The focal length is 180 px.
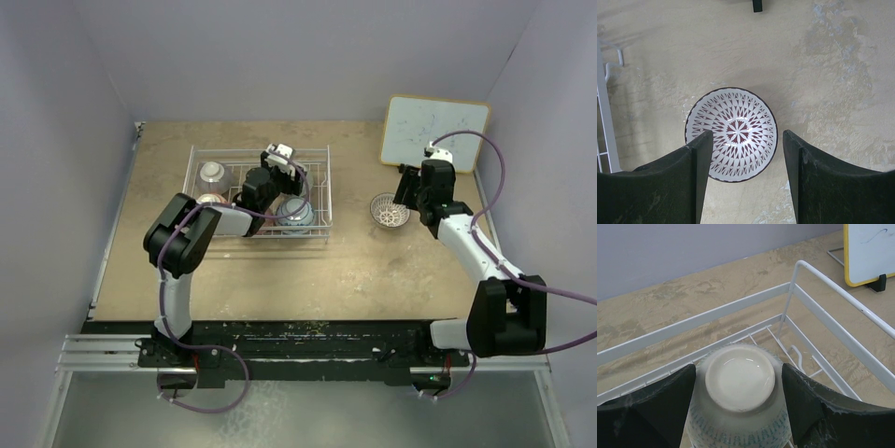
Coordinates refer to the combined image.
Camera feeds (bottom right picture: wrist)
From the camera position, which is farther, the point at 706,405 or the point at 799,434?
the point at 706,405

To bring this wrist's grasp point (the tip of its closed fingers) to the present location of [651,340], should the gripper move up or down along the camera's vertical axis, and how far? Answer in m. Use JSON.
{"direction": "up", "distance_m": 0.022}

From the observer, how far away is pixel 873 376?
0.834ft

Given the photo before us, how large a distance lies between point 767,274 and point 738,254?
3.45 inches

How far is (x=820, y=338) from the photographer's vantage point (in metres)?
0.291

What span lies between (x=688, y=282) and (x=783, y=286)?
23.8 cm

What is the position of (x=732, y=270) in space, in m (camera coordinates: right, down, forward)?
(-0.033, -0.147, 0.392)

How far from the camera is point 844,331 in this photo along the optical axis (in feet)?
0.528

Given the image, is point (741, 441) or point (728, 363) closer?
point (741, 441)

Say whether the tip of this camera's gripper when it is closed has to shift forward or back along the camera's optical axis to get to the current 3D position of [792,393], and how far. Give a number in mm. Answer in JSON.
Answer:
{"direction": "back", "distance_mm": 32}

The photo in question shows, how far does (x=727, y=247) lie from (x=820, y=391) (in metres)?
0.378

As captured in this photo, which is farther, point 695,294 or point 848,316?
point 695,294

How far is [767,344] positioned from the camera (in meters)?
0.281

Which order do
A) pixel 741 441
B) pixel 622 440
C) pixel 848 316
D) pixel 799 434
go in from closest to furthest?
1. pixel 622 440
2. pixel 799 434
3. pixel 741 441
4. pixel 848 316

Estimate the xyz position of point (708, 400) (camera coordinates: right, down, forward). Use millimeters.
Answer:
(-29, 45, 129)

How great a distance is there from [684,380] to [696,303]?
234mm

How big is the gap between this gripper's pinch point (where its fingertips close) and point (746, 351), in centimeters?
1.5

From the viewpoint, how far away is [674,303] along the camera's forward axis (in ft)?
1.082

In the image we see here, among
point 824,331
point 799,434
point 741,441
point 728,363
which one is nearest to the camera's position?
point 799,434

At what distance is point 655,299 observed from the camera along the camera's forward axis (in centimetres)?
33.6

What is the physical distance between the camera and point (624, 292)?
13.50 inches

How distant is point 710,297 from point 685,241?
0.374ft

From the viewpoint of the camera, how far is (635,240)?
298mm

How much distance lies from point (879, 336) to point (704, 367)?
293mm

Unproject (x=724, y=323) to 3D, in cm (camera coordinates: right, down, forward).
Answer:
(-3.9, -2.3, 30.4)

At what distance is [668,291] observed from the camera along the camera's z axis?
348 mm

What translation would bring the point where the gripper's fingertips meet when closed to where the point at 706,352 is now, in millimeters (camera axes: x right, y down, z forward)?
(-42, -7, 66)
